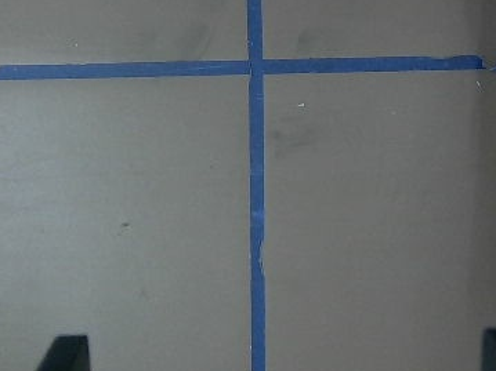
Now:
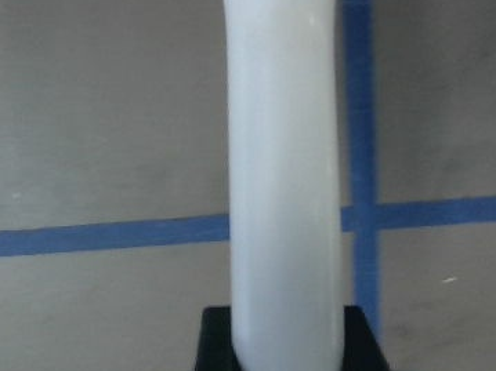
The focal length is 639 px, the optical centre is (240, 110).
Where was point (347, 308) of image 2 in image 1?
on the gripper
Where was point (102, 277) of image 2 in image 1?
[129, 94]
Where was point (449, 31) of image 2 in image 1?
out of view
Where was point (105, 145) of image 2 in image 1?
[134, 20]
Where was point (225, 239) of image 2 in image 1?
[194, 75]
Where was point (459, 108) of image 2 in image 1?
[317, 7]
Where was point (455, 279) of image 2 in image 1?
[318, 104]
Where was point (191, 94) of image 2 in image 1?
out of view
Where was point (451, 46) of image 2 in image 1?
out of view
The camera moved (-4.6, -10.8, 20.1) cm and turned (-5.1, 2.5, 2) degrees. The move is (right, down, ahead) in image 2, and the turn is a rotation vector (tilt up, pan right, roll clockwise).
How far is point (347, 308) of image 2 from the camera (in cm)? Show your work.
Same point in image 1: it moves with the camera, so can't triangulate
Depth by eye ≈ 15.7 cm
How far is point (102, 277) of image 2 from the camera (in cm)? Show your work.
Same point in image 1: (129, 94)
Lens distortion: small
With the camera's turn undone = (129, 94) rotated by (5.1, -2.5, -2) degrees = (98, 41)
Disparity in y = 41 − 277 = -236 px
Pixels from centre = 41 − 110 = -69 px
Depth = (focal length × move down − pixels from centre × move ahead) / disparity = (639 × (-10.8) − (-69) × 20.1) / (-236) = (-6901.2 − (-1386.9)) / (-236) = -5514.3 / (-236) = 23.4 cm
